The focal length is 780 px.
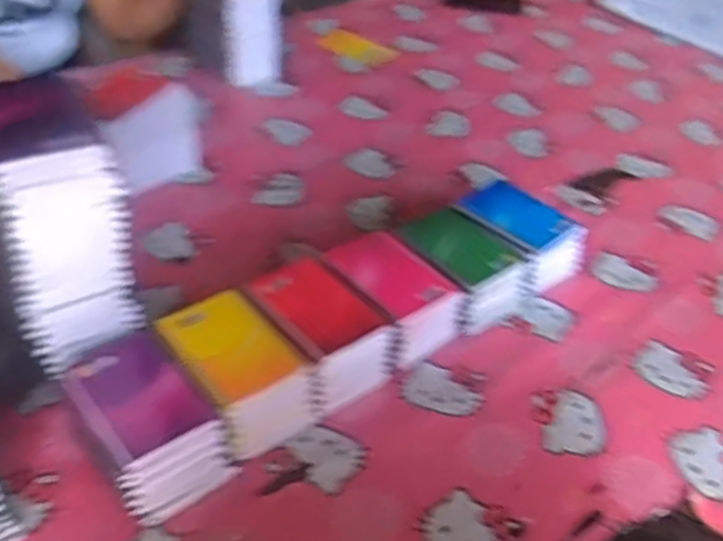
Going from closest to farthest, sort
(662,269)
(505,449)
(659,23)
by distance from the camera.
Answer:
(505,449) < (662,269) < (659,23)

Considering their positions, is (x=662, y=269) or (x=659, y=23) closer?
(x=662, y=269)

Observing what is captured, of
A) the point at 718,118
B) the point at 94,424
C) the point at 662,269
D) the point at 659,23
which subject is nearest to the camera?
the point at 94,424

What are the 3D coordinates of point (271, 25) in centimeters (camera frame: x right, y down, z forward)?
(-14.2, -39.0, 126.0)

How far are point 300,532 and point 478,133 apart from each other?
793 mm

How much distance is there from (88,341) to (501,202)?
52.0cm

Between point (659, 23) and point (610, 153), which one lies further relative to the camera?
point (659, 23)

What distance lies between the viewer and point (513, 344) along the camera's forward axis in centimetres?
87.1

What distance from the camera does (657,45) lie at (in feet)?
5.50

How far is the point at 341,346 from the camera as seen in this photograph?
2.452 feet

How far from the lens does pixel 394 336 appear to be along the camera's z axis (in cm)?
77.8

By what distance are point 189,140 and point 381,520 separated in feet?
2.05

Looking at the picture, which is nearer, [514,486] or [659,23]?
[514,486]

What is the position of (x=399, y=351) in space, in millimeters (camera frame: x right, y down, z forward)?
(40, 85, 812)

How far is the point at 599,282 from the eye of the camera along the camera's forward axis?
38.31 inches

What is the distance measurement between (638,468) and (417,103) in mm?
787

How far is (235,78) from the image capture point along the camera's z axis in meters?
1.32

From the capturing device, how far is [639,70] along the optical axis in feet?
5.14

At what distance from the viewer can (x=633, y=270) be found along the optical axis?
39.43 inches

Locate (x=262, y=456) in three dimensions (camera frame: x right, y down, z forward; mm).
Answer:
(-93, 176, 736)

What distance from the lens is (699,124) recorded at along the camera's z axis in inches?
54.09

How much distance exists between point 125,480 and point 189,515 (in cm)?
7.3

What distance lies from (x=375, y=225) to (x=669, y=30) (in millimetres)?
1085
